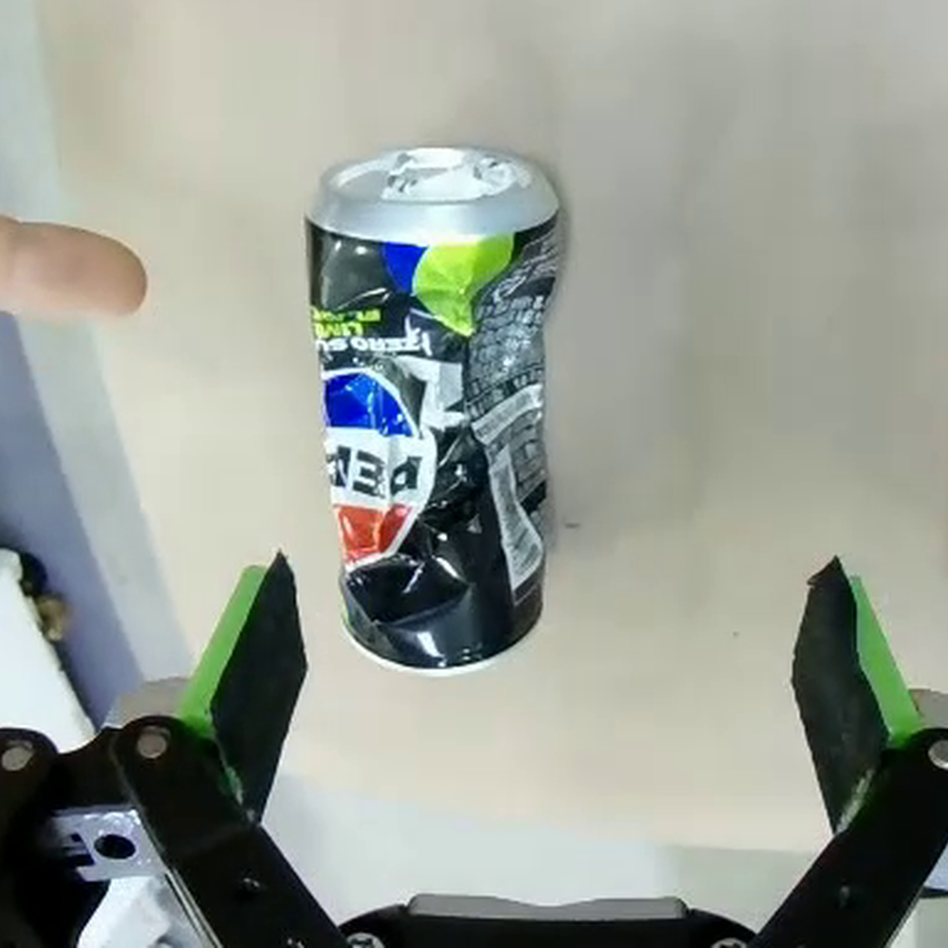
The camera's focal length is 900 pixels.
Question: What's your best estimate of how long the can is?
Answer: Roughly 118 mm at its longest.

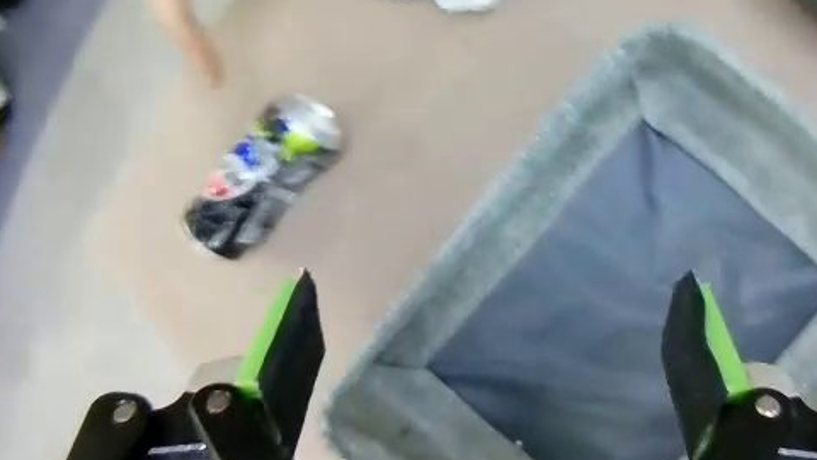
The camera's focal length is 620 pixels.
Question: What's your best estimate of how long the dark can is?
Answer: Roughly 120 mm at its longest.

